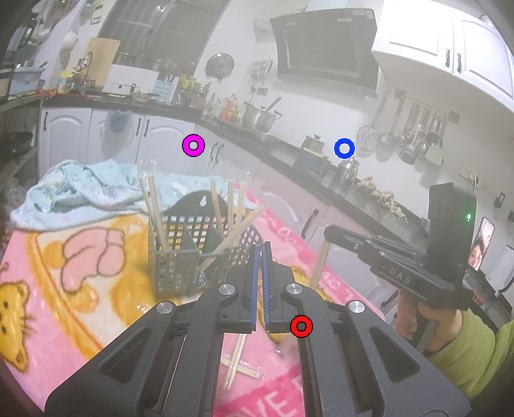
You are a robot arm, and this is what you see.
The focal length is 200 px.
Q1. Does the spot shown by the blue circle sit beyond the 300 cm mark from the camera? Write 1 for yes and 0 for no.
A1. 0

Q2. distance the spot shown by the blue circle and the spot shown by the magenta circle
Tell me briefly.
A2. Straight line: 107.4 cm.

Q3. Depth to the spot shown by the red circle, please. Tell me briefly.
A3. The depth is 6.3 cm.

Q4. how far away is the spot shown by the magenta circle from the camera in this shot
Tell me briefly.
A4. Roughly 141.0 cm from the viewpoint.

